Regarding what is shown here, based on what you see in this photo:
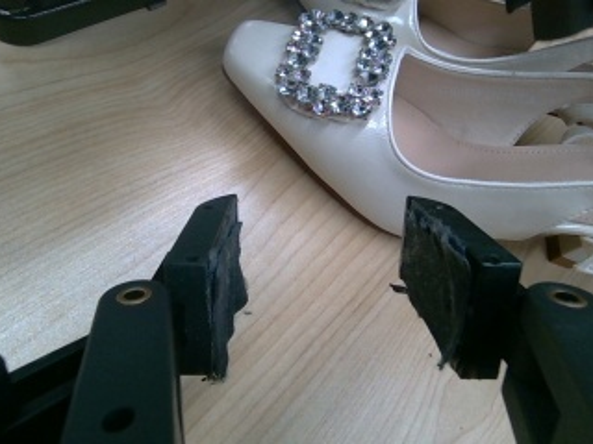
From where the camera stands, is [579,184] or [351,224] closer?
[579,184]

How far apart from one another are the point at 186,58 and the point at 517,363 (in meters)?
0.175

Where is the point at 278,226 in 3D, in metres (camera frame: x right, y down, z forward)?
(-0.007, 0.002, 0.167)

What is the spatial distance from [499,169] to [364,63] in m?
0.073

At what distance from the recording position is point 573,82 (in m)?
0.176

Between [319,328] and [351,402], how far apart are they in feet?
0.095

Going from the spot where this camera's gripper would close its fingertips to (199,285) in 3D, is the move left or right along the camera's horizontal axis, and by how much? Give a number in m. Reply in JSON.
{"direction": "left", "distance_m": 0.024}

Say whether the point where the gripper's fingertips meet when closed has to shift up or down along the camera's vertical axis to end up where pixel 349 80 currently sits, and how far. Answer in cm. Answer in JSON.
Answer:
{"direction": "up", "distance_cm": 6.1}

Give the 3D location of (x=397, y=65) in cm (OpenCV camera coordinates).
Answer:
(4.0, -6.2, 16.0)

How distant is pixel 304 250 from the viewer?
6.60 inches

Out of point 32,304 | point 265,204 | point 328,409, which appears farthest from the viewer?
point 265,204

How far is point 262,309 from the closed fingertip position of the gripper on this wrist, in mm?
50

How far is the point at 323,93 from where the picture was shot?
5.99 inches

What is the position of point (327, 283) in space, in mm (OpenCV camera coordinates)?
(12, 25, 165)

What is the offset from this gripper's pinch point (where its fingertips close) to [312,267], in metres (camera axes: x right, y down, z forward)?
(0.000, 0.012, 0.053)

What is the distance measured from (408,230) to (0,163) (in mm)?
138

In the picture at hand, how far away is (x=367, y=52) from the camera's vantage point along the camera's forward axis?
15.9cm

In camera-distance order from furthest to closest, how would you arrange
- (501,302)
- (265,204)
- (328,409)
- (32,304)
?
(265,204), (328,409), (32,304), (501,302)

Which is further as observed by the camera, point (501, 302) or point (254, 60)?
point (254, 60)

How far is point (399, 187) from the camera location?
159 millimetres

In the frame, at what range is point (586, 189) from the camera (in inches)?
5.85

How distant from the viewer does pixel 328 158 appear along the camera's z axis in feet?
0.523

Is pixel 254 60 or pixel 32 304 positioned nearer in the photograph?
pixel 32 304

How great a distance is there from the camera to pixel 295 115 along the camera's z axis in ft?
0.523

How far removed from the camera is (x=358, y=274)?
0.567 feet

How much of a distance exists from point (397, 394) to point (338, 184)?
0.087 m

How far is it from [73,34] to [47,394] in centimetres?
15.9
